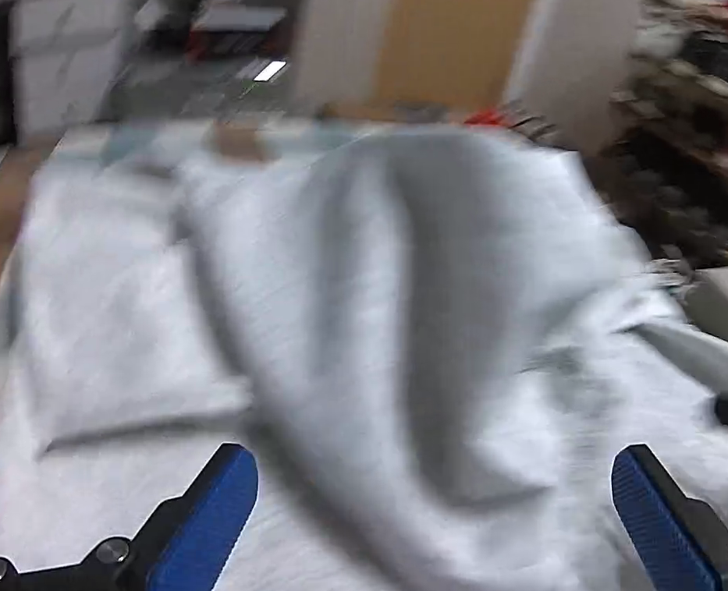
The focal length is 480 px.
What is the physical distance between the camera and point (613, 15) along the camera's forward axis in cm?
144.4

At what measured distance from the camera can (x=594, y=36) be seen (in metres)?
1.554

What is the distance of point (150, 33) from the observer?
0.941m

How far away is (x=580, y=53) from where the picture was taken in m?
1.645

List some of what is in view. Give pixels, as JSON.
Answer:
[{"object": "shoe rack", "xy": [715, 118]}, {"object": "large light grey sweatshirt", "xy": [371, 336]}]

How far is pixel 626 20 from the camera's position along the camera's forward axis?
1.395 metres

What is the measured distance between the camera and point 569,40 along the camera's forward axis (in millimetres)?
1683
